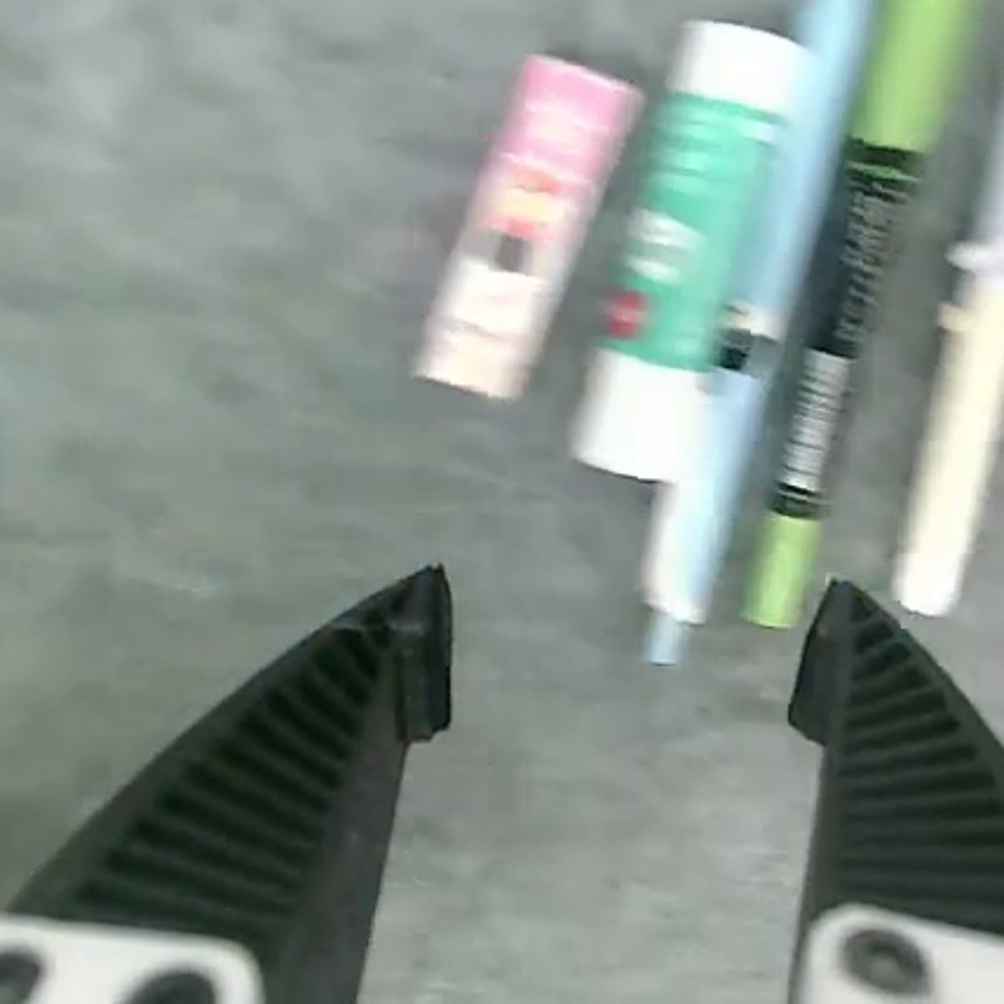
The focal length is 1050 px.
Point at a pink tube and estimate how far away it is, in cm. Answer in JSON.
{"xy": [526, 228], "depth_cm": 18.8}
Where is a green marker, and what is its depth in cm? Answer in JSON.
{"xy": [866, 207], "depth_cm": 20.6}
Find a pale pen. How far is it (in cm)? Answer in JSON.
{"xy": [995, 256], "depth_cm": 21.1}
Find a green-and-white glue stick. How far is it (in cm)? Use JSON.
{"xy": [679, 240], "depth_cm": 19.1}
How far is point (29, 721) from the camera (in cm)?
21.4
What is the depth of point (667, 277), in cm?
19.2
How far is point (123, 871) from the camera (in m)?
0.083
